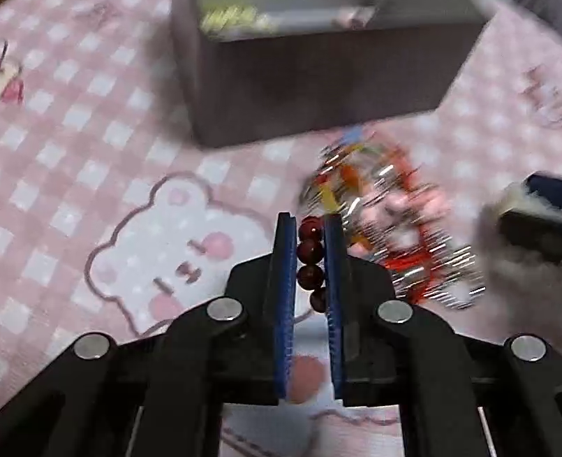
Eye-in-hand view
Which sits closer to the camera, the spot at (87, 91) or the spot at (63, 207), in this frame?
=> the spot at (63, 207)
Which sits closer to the camera, the spot at (396, 336) or the spot at (95, 180), in this frame?
=> the spot at (396, 336)
What is the depth value of the spot at (306, 107), in cm?
=> 18.6 cm
What is the distance between the camera and the spot at (308, 326), in cm?
=> 16.4 cm
What distance separates the spot at (233, 258) from the camera, in cm?
=> 17.3 cm
Could you work out the distance between the spot at (233, 258) and the spot at (308, 326), in cm?
=> 4.0 cm
Give the 3D distance separating the spot at (95, 180) and the spot at (396, 336). [cm]
=> 14.8 cm
what's the real distance the spot at (306, 107) to the spot at (63, 207)
[cm]
=> 11.6 cm
